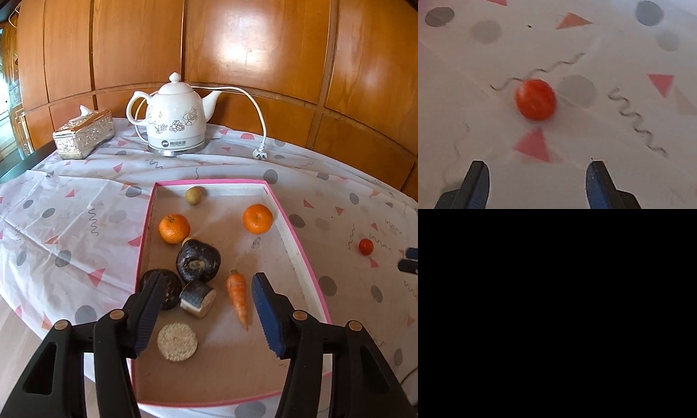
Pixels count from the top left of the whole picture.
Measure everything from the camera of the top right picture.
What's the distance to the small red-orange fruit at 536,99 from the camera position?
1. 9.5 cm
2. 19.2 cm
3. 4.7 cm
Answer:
2
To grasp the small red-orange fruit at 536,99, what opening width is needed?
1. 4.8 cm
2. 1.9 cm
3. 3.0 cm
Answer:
3
